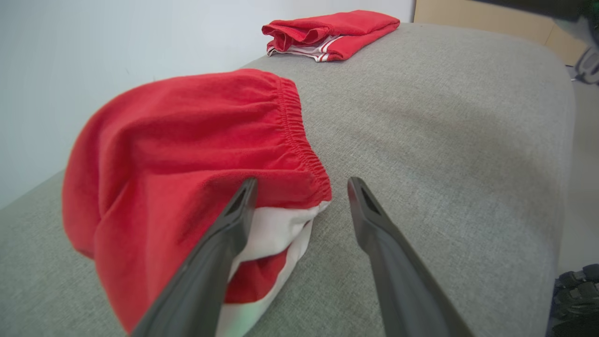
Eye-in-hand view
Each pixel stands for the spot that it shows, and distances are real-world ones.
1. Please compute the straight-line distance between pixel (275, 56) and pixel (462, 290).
41.0cm
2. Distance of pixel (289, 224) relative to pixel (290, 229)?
0.3cm
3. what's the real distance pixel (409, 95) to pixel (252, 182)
23.6cm
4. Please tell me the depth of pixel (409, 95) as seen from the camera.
26.2cm
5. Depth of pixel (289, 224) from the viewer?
12.4cm
